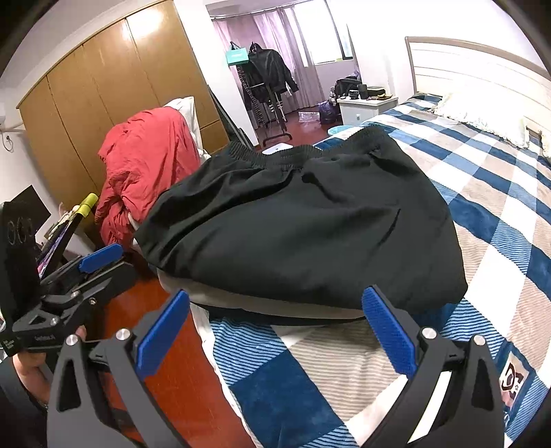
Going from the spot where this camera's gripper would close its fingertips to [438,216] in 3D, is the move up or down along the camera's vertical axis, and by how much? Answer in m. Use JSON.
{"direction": "up", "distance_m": 0.055}

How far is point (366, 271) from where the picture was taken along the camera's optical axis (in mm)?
219

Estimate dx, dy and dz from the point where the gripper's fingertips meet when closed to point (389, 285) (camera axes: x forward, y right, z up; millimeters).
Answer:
(73, 123, -24)

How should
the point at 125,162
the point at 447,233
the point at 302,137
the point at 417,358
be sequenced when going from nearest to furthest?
the point at 417,358, the point at 447,233, the point at 125,162, the point at 302,137

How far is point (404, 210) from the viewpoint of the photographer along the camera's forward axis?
25.5cm

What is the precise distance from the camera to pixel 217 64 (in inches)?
62.42

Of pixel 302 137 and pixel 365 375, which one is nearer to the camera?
pixel 365 375

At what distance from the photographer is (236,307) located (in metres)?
0.310

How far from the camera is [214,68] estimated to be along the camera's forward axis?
157.9 centimetres

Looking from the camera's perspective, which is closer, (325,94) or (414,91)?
(414,91)

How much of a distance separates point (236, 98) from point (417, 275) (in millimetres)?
2229

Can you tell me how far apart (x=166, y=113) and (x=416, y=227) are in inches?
45.28

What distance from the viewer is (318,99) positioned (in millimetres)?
3165

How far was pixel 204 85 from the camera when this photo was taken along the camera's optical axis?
137.5 centimetres

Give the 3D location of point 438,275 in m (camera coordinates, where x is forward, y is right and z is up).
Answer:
(0.187, 0.188, -0.052)

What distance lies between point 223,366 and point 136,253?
1.333 m

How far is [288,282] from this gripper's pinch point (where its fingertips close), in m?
0.113

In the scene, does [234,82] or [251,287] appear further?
[234,82]

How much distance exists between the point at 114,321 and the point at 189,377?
2.418 ft

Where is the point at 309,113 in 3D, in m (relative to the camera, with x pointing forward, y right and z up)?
(2.481, 0.446, 1.532)

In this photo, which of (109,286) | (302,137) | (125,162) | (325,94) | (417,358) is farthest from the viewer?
(325,94)

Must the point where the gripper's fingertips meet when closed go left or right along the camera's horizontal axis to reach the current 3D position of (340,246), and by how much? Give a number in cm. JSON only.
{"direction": "right", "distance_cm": 7.6}

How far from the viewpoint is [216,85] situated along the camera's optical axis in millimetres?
1667

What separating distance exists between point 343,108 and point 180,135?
1.429 m

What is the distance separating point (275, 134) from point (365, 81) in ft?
3.962

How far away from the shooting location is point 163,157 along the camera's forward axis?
83.8 cm

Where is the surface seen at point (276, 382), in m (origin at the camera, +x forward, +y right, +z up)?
(0.262, 0.001, -0.232)
